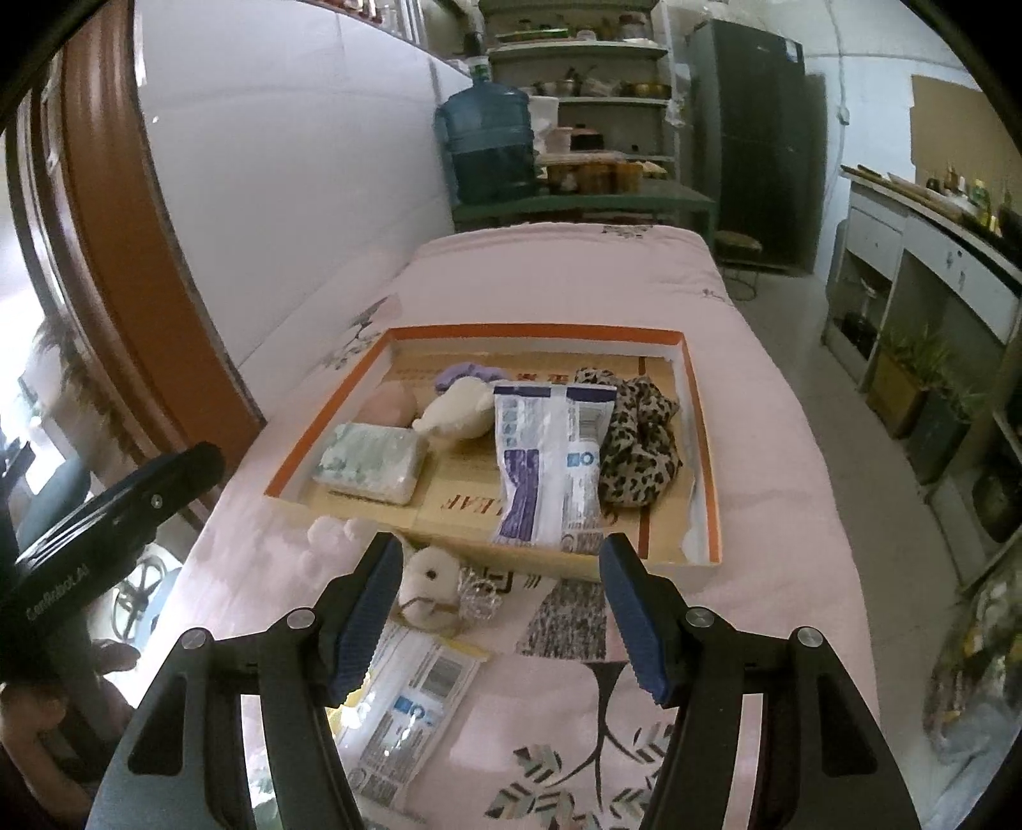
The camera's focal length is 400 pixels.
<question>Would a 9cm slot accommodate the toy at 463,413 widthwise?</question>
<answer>Yep.</answer>
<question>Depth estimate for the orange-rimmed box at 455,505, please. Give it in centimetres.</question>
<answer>25.9cm.</answer>
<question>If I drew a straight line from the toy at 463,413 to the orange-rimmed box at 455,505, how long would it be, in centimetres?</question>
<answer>6.2cm.</answer>
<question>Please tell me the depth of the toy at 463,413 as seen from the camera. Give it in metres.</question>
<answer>0.254m.</answer>
